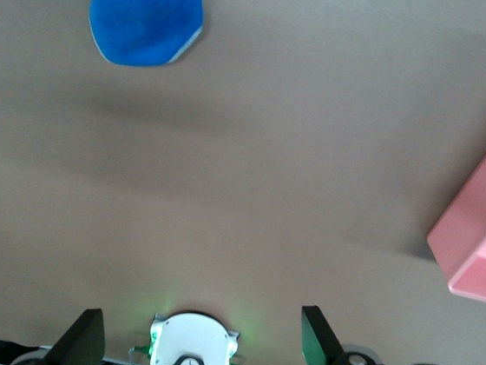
the blue cloth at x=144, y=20 distance (gripper tips) ... 34.0 cm
